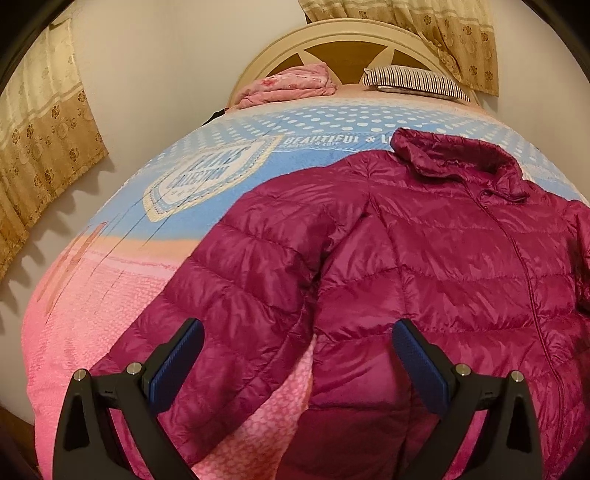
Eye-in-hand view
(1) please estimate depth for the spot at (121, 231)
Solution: about 0.341 m
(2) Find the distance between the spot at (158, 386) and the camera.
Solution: about 0.059 m
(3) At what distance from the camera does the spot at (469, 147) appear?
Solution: about 0.258 m
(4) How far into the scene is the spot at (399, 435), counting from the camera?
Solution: about 0.081 m
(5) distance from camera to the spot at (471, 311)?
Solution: about 0.119 m
